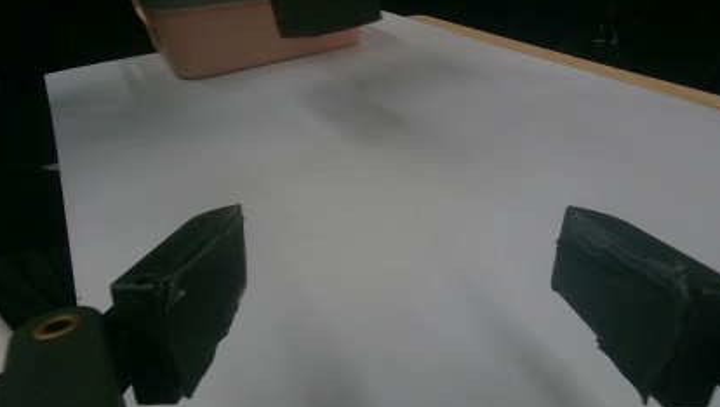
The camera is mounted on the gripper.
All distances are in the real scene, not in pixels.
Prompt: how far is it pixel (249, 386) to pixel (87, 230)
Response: Somewhere around 16.2 cm.

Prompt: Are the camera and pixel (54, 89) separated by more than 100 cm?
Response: No.

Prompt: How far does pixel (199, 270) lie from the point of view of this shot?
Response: The depth is 7.2 cm.

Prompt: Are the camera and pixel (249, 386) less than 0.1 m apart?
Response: No.

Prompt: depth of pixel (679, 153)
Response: Close to 28.4 cm.

